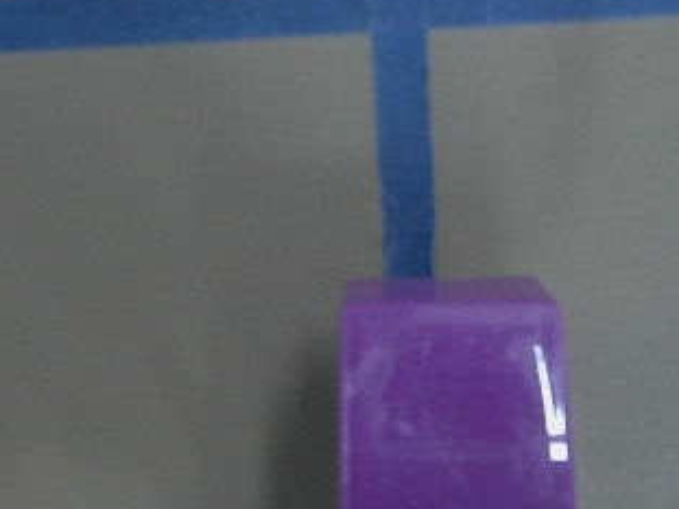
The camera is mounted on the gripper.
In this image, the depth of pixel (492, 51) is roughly 17.8 cm.
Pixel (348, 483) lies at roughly 14.1 cm from the camera.
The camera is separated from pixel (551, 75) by 17.8 cm.
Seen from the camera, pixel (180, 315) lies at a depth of 18.8 cm.
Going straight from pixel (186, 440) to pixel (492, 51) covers 9.0 cm.
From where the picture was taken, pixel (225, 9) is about 17.9 cm away.
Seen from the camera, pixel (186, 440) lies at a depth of 19.1 cm.
